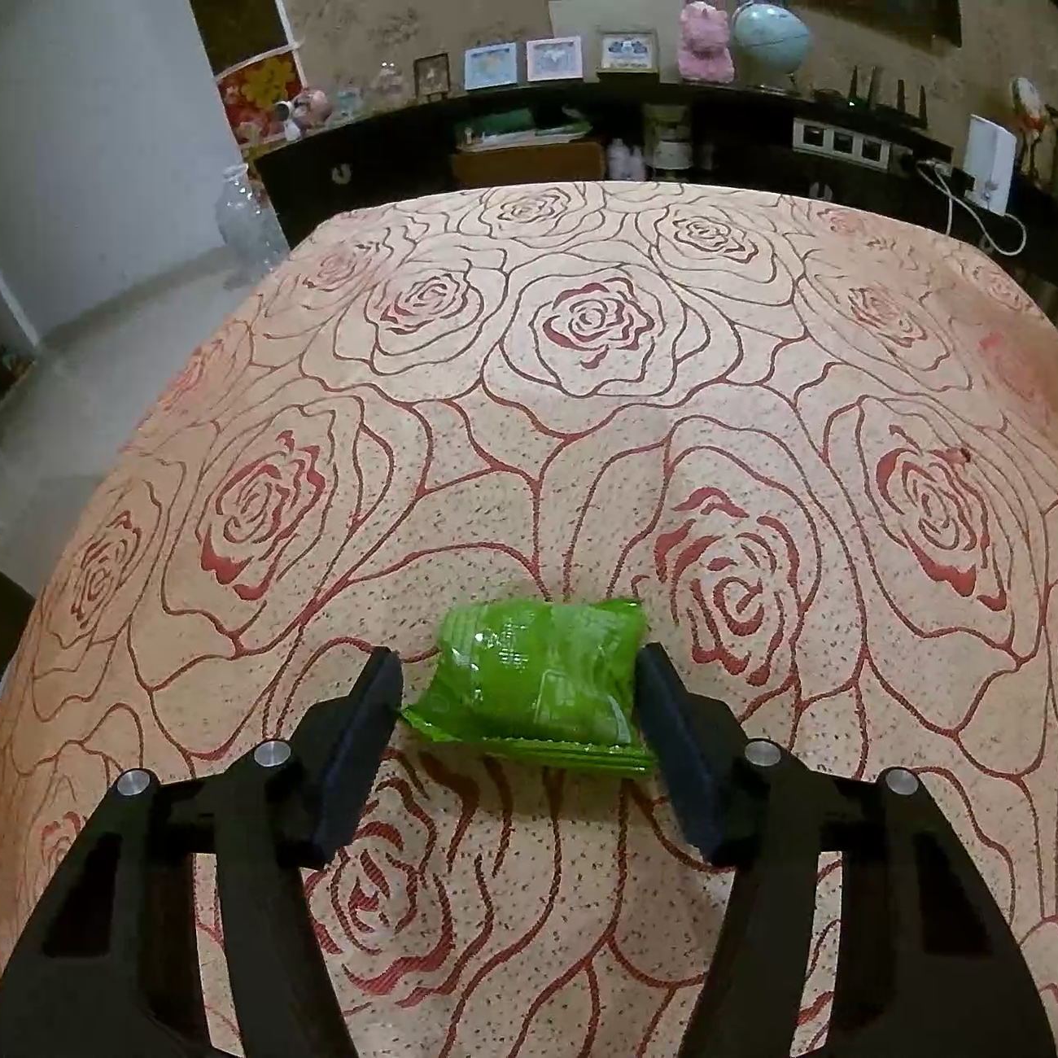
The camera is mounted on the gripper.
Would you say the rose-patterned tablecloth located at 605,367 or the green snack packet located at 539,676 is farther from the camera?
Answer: rose-patterned tablecloth
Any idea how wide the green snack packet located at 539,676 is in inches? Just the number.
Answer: 1.8
